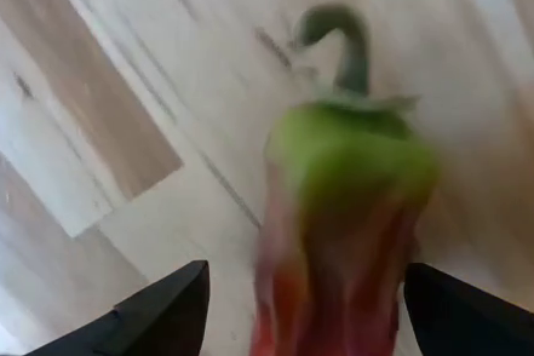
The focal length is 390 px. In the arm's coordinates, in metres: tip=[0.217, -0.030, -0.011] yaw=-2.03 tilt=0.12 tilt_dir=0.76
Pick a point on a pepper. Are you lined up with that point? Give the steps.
Pepper: pixel (327, 319)
Where the gripper would land: (316, 280)
Gap right in the image ~ 0.003 m
Gap up in the image ~ -0.003 m
Image right, in the arm's axes = (cos(yaw), sin(yaw)) = (cos(-2.03), sin(-2.03)) = (-0.443, -0.896)
Image up, in the arm's axes = (-sin(yaw), cos(yaw)) = (0.896, -0.443)
Move = gap right * image right + gap up * image up = 0.003 * (-0.443, -0.896) + (-0.003) * (0.896, -0.443) = (-0.004, -0.001) m
Goal = tip + move = (0.217, -0.030) + (-0.004, -0.001) = (0.213, -0.031) m
Length of the move = sqrt((-0.004)**2 + (-0.001)**2) = 0.004 m
Lined up (within 0.02 m)? 0.004 < 0.02, so yes
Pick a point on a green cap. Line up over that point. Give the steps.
Green cap: pixel (350, 161)
Where the gripper would land: (316, 280)
Gap right in the image ~ 0.006 m
Gap up in the image ~ 0.037 m
Image right, in the arm's axes = (cos(yaw), sin(yaw)) = (cos(-2.03), sin(-2.03)) = (-0.443, -0.896)
Image up, in the arm's axes = (-sin(yaw), cos(yaw)) = (0.896, -0.443)
Move = gap right * image right + gap up * image up = 0.006 * (-0.443, -0.896) + 0.037 * (0.896, -0.443) = (0.030, -0.022) m
Goal = tip + move = (0.217, -0.030) + (0.030, -0.022) = (0.247, -0.052) m
Length of the move = sqrt(0.030**2 + (-0.022)**2) = 0.037 m
Lined up before the move (within 0.02 m)? 0.037 >= 0.02, so no
